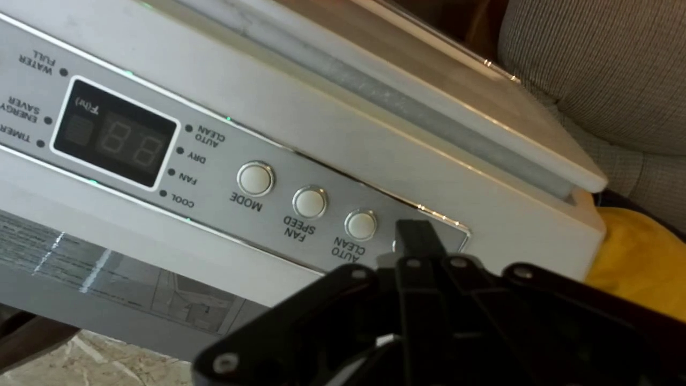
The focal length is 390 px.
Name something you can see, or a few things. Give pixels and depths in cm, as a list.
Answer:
- dark display (115, 134): 15.9 cm
- neighboring white buttons (310, 202): 17.3 cm

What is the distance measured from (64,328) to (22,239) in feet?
1.594

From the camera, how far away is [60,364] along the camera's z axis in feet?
1.884

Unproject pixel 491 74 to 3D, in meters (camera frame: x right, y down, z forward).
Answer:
(0.107, -0.088, 0.288)

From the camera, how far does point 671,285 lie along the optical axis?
1.050 feet

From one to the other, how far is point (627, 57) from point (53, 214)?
23.28 inches

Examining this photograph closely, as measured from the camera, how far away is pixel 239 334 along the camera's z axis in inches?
3.67

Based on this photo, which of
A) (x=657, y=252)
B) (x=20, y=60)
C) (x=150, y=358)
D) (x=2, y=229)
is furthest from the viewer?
(x=150, y=358)

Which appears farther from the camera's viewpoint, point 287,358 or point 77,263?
point 77,263

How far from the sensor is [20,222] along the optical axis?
19.9 centimetres

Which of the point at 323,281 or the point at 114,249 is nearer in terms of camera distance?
the point at 323,281

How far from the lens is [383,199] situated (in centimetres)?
17.5

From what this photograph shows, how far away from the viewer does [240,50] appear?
0.151 metres

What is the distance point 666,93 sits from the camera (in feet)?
1.651

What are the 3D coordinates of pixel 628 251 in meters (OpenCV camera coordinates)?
(0.244, 0.048, 0.339)

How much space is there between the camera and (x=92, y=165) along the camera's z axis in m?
0.162

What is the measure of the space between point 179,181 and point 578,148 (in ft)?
0.690

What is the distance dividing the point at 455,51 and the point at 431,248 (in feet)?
0.629
